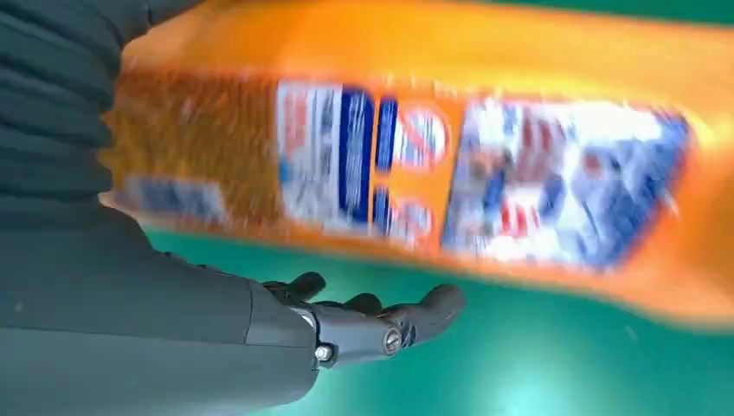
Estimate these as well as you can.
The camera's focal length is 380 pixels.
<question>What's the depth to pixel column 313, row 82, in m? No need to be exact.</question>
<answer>About 0.11 meters.</answer>
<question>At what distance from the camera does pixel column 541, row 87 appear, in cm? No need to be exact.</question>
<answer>About 10 centimeters.</answer>
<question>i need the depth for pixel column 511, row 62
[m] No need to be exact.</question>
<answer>About 0.10 meters.</answer>
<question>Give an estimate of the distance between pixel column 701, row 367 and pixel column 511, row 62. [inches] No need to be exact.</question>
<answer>About 9 inches.</answer>
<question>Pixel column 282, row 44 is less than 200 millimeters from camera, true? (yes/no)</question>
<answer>Yes.</answer>
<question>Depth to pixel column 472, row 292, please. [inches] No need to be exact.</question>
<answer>About 8 inches.</answer>
